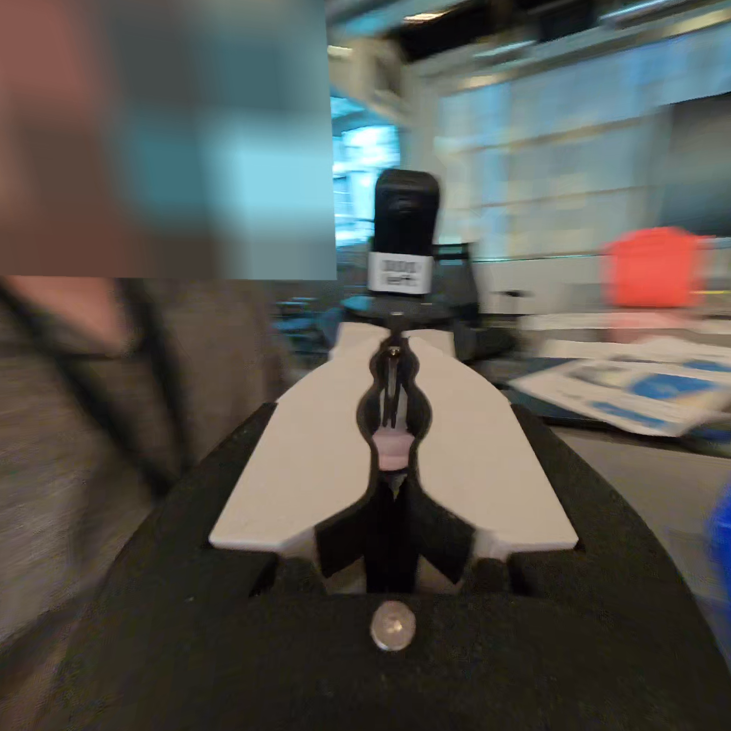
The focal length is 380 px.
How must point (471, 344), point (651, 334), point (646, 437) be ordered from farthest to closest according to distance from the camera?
point (651, 334) > point (646, 437) > point (471, 344)

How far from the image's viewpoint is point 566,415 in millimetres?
588

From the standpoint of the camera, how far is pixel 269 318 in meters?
0.41

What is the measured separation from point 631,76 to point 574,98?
1.740 feet

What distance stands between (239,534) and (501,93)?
563.4cm

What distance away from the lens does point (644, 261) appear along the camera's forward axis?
144.4 cm

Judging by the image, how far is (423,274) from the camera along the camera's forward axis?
0.26m

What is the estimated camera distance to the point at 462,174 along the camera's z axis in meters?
4.82

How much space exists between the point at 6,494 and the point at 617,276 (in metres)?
1.86

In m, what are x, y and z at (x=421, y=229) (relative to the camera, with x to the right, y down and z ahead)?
(0.037, -0.087, 0.239)

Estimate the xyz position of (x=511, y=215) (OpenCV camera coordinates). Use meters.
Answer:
(1.877, -1.904, 4.643)

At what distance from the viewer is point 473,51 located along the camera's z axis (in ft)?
12.85

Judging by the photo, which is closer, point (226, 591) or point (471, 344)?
point (226, 591)

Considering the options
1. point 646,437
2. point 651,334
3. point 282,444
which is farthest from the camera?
point 651,334

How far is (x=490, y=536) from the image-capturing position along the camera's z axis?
63mm

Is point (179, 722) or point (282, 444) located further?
point (282, 444)

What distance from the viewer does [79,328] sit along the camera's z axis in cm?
26.2

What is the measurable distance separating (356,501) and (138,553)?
0.04m

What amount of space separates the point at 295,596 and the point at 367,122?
5.51 m

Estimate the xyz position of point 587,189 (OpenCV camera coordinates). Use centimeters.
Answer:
(257.6, -202.8, 414.1)

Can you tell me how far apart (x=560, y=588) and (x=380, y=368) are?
7.9cm

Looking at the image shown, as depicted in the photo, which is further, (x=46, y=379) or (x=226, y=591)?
(x=46, y=379)

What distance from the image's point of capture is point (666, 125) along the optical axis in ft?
8.59
